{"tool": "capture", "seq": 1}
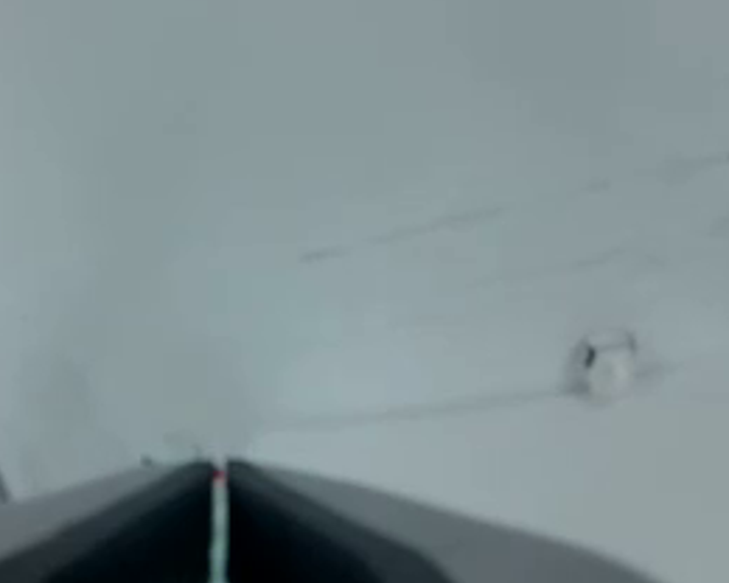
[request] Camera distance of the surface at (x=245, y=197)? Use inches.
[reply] 27.8
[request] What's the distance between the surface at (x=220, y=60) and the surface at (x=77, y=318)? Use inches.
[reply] 25.8
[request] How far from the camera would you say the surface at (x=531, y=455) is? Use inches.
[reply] 23.1
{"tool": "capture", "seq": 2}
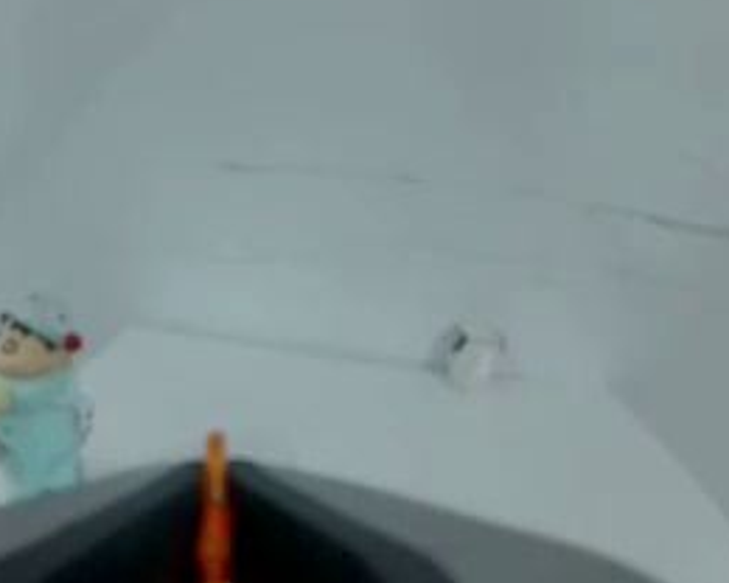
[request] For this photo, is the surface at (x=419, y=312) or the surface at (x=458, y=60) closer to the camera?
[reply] surface at (x=458, y=60)
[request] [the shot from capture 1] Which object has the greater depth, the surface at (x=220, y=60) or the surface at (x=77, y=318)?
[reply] surface at (x=77, y=318)
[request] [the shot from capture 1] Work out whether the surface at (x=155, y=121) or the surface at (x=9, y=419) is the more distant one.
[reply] surface at (x=9, y=419)
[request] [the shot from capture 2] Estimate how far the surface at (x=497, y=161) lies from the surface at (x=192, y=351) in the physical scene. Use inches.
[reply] 22.4
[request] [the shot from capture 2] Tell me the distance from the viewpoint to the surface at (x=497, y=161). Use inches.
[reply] 26.0
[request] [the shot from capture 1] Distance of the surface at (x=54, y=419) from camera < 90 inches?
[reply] Yes.
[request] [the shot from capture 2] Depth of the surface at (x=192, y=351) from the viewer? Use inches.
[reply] 25.5
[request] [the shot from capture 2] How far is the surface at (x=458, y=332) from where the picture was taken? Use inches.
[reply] 28.8
